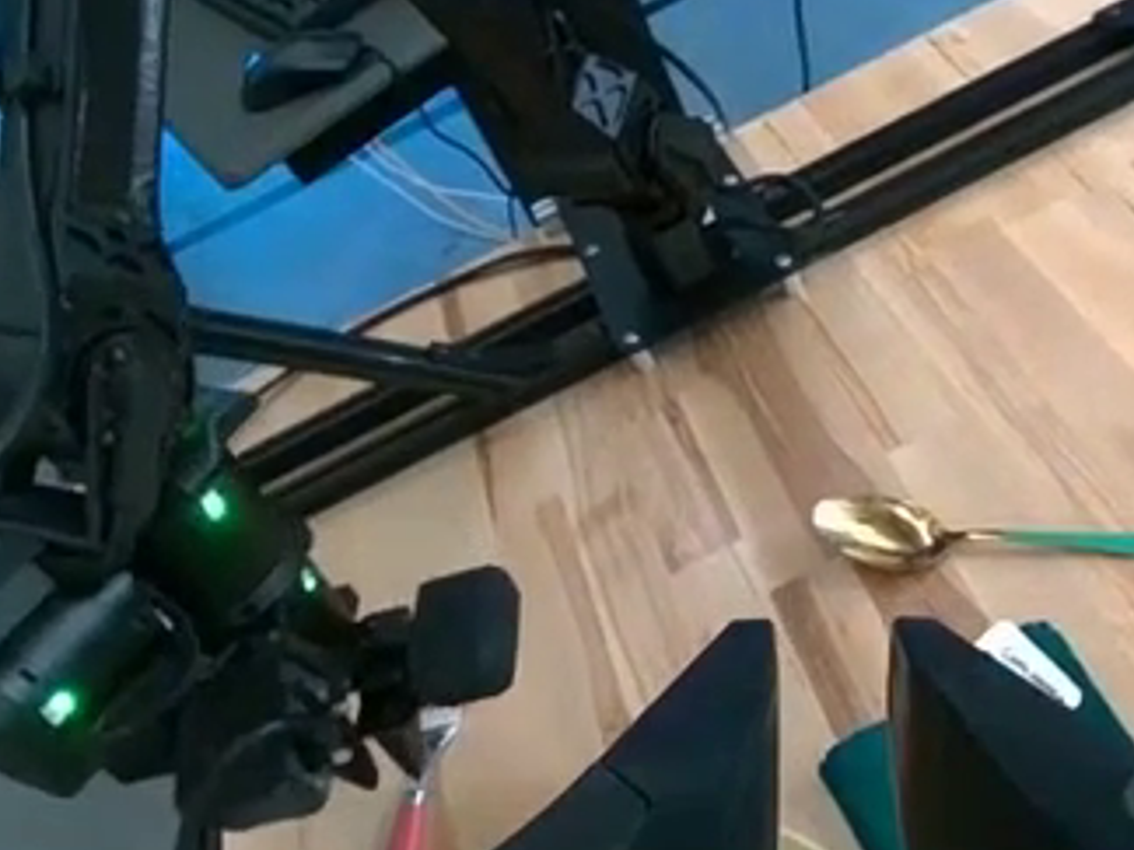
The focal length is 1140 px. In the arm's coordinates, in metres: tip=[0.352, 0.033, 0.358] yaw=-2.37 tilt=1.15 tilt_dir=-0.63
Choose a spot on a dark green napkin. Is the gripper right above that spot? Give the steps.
Dark green napkin: pixel (859, 764)
Spot straight below the gripper: below the picture
Error right in the picture: about -0.081 m
Error up in the picture: about 0.186 m
Picture right, in the arm's axes = (cos(yaw), sin(yaw)) = (cos(-2.37), sin(-2.37)) = (-0.717, -0.697)
Picture up, in the arm's axes = (-sin(yaw), cos(yaw)) = (0.697, -0.717)
Move = error right * picture right + error up * picture up = -0.081 * (-0.717, -0.697) + 0.186 * (0.697, -0.717) = (0.188, -0.077) m
Goal = tip + move = (0.352, 0.033) + (0.188, -0.077) = (0.540, -0.044) m
Length of the move = sqrt(0.188^2 + (-0.077)^2) = 0.203 m
Lined up (within 0.02 m)? 0.203 >= 0.02, so no
